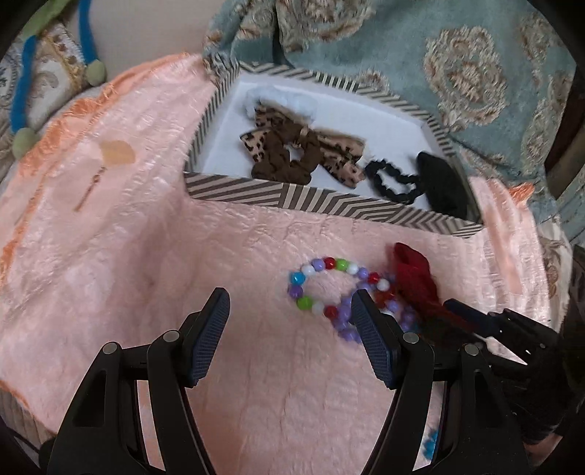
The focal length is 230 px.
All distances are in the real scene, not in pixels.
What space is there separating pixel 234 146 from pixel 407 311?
0.222 m

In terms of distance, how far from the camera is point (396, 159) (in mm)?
257

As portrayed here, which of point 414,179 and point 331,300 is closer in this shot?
point 331,300

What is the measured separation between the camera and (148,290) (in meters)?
0.128

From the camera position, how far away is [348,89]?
0.283 m

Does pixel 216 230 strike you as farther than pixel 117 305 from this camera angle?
Yes

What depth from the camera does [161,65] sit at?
27.2 cm

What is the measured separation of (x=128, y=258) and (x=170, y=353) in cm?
9.2

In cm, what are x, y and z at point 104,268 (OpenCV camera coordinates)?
(-11.9, 1.8, 10.8)

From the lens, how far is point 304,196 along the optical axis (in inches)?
6.82

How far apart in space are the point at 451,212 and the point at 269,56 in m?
0.357

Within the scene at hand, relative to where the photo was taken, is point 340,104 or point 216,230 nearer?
point 216,230

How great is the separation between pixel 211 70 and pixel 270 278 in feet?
1.093

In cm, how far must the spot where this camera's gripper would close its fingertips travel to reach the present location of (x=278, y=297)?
2.2

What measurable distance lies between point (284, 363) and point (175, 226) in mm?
127

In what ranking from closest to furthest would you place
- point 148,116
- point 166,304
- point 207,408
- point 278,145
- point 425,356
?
point 425,356
point 207,408
point 166,304
point 278,145
point 148,116

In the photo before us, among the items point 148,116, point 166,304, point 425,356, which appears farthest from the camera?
point 148,116

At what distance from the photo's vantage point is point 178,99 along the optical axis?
9.63 inches

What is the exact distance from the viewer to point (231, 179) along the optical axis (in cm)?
15.7

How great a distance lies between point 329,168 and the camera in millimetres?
220

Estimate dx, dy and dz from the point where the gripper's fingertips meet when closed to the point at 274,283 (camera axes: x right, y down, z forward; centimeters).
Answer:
(-1.1, -0.4, 2.4)

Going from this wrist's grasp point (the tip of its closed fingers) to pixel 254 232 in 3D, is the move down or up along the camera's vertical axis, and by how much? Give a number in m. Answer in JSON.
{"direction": "up", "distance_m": 0.040}

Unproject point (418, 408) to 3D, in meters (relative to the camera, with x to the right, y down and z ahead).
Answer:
(0.035, 0.046, 0.040)

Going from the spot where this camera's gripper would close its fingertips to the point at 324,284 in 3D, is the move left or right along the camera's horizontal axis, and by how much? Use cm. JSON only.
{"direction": "right", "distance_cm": 2.6}

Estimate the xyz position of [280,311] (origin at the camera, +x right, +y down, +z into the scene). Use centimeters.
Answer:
(-0.6, 4.8, 14.6)

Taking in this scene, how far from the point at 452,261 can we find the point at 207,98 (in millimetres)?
377

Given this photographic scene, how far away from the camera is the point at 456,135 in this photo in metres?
0.316
